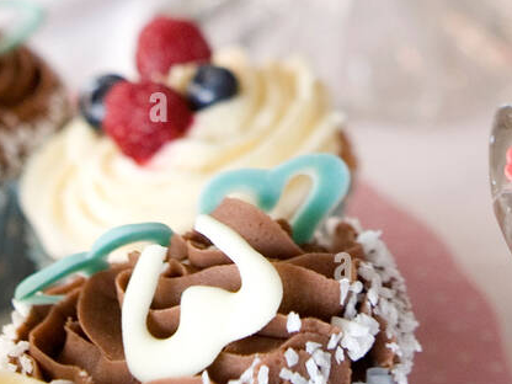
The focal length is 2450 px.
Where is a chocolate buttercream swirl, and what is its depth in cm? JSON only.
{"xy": [243, 376], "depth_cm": 39.5}
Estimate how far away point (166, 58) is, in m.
0.51
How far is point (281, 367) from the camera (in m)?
0.40
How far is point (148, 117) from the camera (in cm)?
48.7
